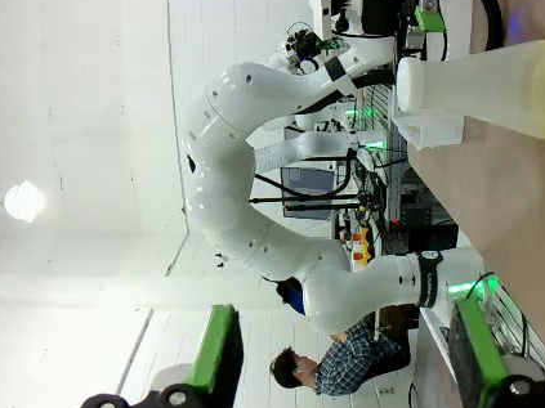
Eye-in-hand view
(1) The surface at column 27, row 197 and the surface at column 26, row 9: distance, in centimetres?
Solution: That's roughly 204.5 centimetres.
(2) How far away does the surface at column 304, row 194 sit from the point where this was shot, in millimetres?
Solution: That's 2361 millimetres.
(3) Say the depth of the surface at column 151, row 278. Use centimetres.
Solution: The depth is 415.4 centimetres.
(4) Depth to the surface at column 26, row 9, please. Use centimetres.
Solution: Maybe 371.4 centimetres.
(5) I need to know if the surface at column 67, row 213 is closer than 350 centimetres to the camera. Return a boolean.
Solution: false
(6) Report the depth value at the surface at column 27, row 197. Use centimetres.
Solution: The depth is 291.2 centimetres.
